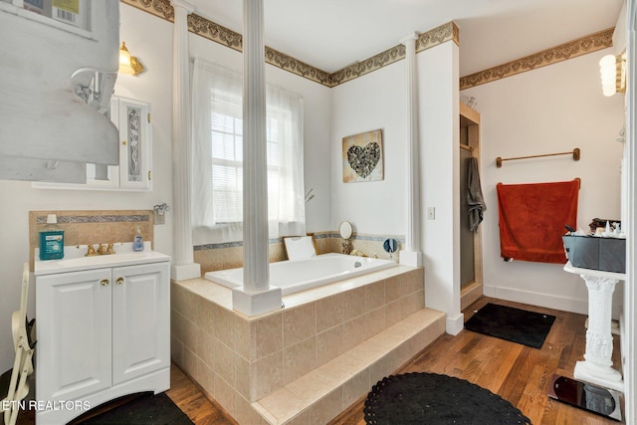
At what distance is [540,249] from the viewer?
10.3ft

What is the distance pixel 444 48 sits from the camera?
2.62 meters

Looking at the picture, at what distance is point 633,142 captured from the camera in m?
1.15

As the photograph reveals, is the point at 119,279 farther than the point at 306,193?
No

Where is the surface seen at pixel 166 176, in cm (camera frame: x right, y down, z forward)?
(-121, -29, 231)

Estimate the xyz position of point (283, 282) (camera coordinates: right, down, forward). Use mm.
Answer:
(-340, 670, 2789)

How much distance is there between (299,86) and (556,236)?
3.21m

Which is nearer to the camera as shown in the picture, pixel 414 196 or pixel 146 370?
pixel 146 370

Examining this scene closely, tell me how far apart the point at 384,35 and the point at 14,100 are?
10.3ft

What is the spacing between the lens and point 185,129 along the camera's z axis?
2.32m

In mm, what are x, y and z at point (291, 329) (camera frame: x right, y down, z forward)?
(-156, 671, 1657)

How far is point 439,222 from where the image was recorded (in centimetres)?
270

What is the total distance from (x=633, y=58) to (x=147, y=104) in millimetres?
2649

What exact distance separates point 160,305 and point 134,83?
1.61 metres

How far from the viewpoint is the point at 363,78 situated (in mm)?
3346

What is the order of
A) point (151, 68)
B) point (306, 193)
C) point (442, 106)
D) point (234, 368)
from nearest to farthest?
point (234, 368)
point (151, 68)
point (442, 106)
point (306, 193)

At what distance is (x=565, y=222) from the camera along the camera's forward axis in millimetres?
2965

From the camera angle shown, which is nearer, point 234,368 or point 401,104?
point 234,368

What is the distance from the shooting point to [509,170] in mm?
3363

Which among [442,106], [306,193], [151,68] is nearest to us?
[151,68]

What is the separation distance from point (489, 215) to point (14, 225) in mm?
4270

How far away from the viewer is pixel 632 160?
114 centimetres

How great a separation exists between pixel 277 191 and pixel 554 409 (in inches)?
103
